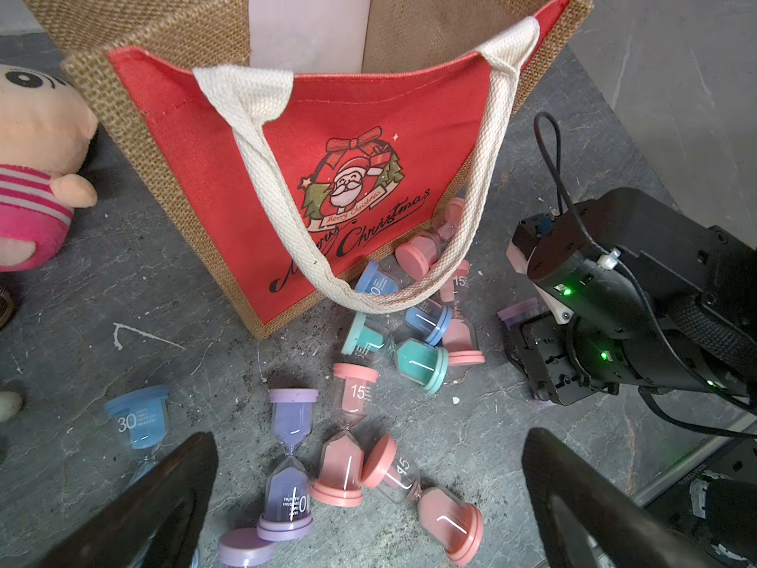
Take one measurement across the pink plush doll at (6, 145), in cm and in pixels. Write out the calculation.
True span ≈ 17.1 cm
Edge pixels: (6, 65), (6, 270)
Apparent span = 270 - 65 = 205 px
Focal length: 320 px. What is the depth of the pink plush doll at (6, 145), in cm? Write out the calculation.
Distance = focal length × true span / apparent span = 320 × 17.1 / 205 = 26.7 cm
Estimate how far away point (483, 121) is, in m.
0.18
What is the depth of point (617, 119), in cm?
54.9
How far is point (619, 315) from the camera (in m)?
0.19
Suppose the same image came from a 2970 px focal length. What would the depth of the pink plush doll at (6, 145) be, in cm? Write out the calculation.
Distance = focal length × true span / apparent span = 2970 × 17.1 / 205 = 247.7 cm
